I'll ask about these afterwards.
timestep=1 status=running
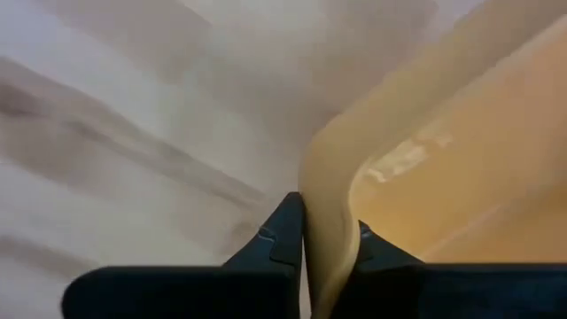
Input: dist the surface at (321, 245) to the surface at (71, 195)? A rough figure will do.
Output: approximately 18 centimeters
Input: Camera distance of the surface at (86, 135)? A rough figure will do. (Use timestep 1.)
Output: approximately 18 centimeters
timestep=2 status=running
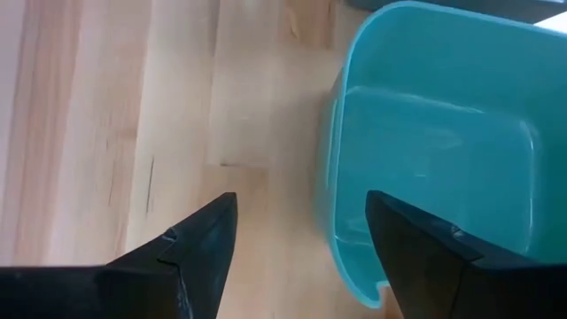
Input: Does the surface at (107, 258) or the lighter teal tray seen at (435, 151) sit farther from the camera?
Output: the lighter teal tray seen at (435, 151)
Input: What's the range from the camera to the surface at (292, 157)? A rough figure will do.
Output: approximately 20 centimeters
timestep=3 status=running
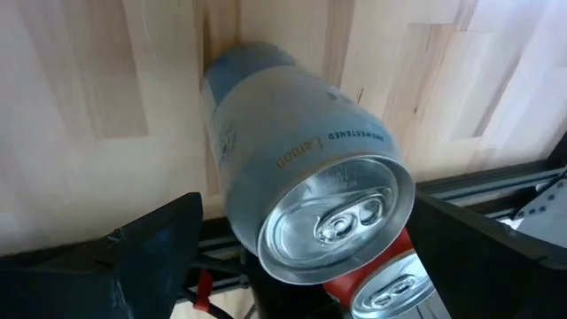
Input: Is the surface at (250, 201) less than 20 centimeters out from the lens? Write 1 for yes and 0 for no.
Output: 1
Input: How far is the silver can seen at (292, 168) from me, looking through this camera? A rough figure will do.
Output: approximately 7 centimeters
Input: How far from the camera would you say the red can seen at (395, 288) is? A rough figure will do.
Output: approximately 15 centimeters
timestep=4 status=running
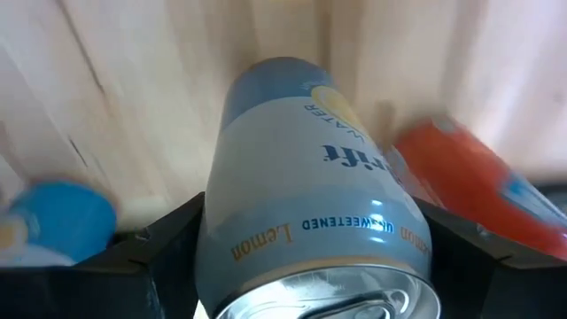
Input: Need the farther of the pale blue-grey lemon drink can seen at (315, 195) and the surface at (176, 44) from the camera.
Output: the surface at (176, 44)
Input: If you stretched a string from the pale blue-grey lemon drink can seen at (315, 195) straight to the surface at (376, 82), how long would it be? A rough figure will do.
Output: approximately 14 centimeters
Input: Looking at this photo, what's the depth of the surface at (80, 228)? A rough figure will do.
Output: approximately 18 centimeters
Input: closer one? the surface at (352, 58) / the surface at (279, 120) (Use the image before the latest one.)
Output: the surface at (279, 120)
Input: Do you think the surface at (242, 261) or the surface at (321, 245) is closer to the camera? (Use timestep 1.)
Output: the surface at (242, 261)
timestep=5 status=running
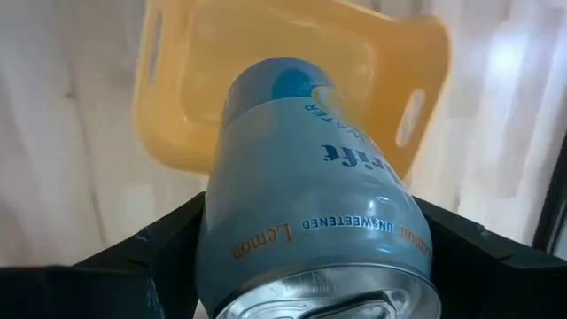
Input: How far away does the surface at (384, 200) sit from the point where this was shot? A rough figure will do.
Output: approximately 7 centimeters
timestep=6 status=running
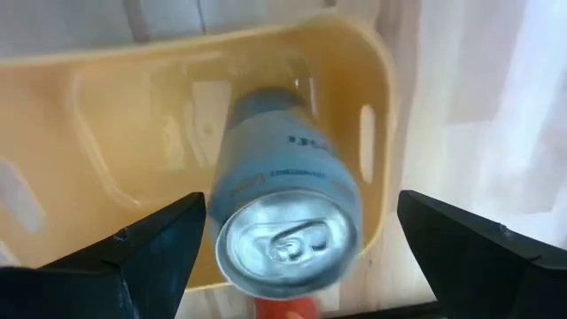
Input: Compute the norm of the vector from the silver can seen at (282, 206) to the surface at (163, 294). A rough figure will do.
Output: approximately 4 centimeters
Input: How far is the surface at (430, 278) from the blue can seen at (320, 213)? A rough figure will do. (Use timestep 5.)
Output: approximately 3 centimeters
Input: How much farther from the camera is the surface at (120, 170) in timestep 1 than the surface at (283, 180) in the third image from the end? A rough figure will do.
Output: 11 centimeters
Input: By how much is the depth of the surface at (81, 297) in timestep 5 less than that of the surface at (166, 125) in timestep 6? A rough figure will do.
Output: 17 centimeters
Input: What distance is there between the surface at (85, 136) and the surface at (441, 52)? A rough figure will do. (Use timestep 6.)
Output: approximately 26 centimeters
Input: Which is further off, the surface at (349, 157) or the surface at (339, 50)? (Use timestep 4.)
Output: the surface at (339, 50)
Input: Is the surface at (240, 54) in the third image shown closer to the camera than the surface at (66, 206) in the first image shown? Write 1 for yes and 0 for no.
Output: 1
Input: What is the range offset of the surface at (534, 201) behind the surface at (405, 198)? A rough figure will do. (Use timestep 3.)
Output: approximately 28 centimeters
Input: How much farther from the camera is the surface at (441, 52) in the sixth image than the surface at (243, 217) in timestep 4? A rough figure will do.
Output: 13 centimeters
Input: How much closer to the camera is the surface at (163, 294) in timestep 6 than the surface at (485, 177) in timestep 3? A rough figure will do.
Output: 25 centimeters
